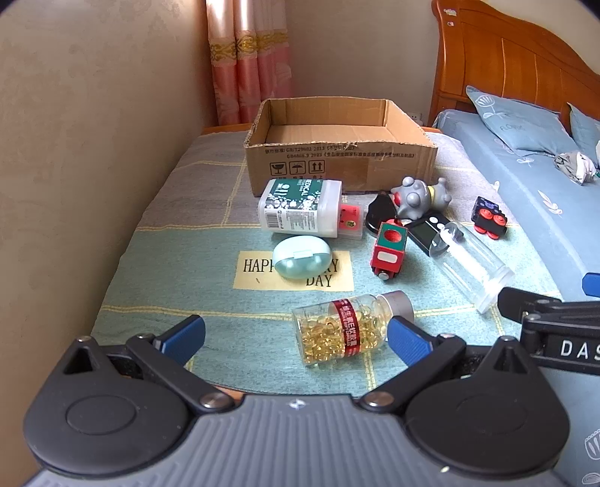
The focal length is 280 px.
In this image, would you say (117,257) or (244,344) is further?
(117,257)

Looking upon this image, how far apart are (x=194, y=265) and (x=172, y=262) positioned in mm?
29

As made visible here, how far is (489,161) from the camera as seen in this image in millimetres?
747

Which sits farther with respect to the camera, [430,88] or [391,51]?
[430,88]

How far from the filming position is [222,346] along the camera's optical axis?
22.8 cm

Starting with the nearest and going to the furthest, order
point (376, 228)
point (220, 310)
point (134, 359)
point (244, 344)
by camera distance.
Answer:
point (134, 359) < point (244, 344) < point (220, 310) < point (376, 228)

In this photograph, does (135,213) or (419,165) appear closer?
(419,165)

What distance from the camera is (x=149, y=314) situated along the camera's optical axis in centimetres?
24.7

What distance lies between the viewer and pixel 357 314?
19.7 cm

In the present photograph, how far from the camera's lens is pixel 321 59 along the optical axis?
3.569 feet

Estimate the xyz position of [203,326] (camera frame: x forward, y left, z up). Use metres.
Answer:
(0.134, 0.048, -0.038)

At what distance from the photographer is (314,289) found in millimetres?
268

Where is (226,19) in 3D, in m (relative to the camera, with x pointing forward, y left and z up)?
(0.469, 0.166, 0.545)

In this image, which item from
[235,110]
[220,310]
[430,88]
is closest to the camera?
[220,310]

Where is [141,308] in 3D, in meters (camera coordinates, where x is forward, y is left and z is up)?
(0.253, 0.160, -0.058)

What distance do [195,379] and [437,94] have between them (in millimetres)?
1417

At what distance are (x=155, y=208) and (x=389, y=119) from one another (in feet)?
1.508

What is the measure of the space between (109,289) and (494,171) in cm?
103.0

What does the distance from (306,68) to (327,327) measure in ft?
4.299

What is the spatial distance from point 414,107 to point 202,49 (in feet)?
3.684

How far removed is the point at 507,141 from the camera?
798 millimetres

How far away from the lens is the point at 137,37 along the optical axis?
292mm

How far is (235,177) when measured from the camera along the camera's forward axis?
40.6 cm
